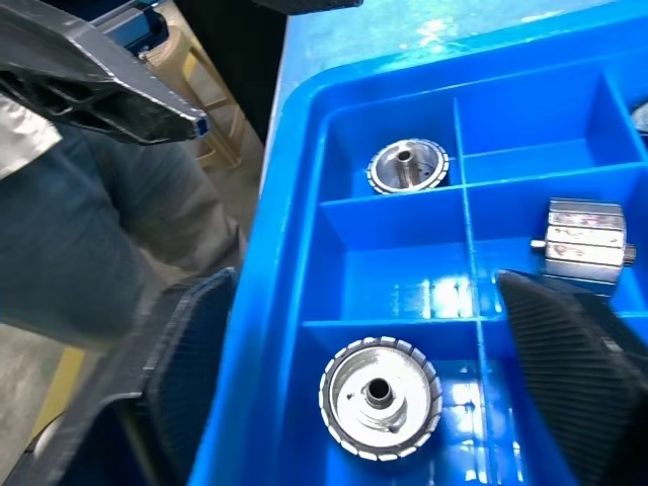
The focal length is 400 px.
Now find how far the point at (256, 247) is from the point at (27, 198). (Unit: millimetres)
~368 millimetres

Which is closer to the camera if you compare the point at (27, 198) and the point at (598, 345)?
The point at (598, 345) is nearer the lens.

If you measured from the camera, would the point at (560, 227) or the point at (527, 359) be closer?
The point at (527, 359) is nearer the lens.

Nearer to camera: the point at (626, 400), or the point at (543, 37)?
Should be the point at (626, 400).

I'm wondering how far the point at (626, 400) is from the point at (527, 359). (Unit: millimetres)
Around 28 millimetres.

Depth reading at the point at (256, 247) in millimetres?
136 millimetres from the camera.

